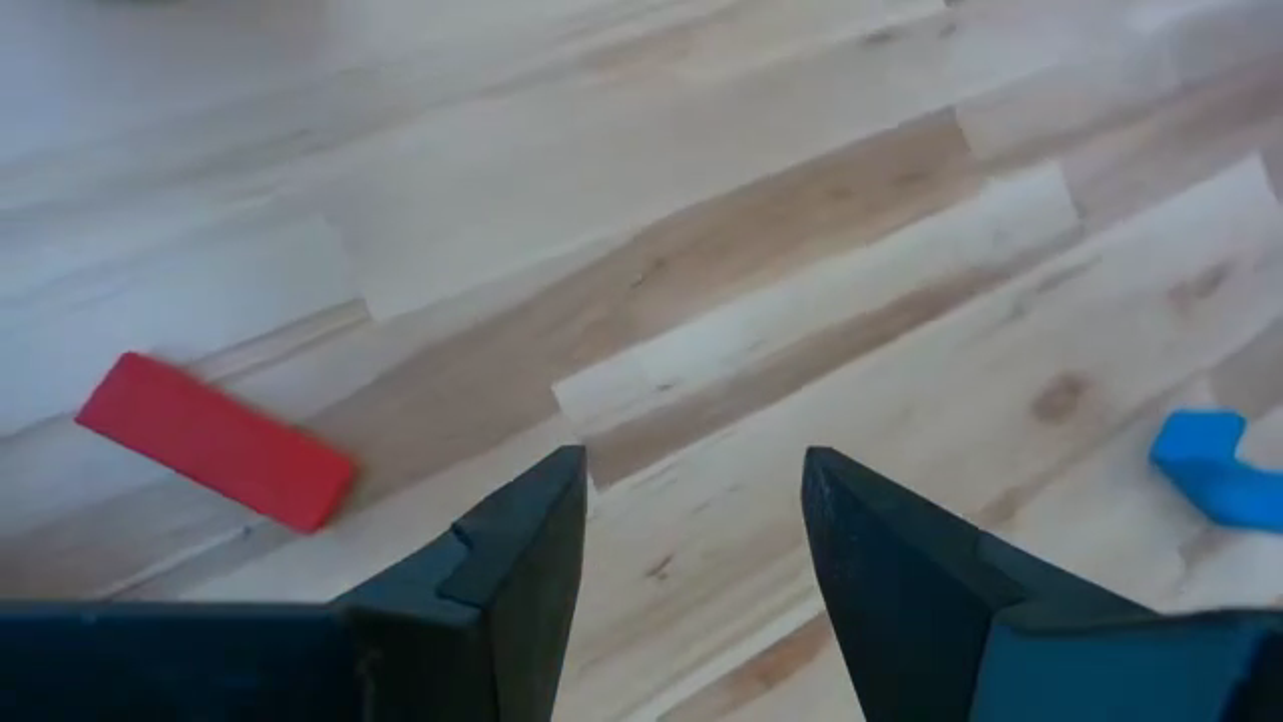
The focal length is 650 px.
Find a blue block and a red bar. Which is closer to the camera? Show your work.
Blue block: at (1223, 466), depth ≈ 30.7 cm
Red bar: at (211, 442), depth ≈ 19.8 cm
Comparison: 19.8 < 30.7
Closer to the camera: red bar
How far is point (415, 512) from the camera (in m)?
0.228
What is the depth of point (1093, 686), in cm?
5.0
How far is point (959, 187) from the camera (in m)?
0.303
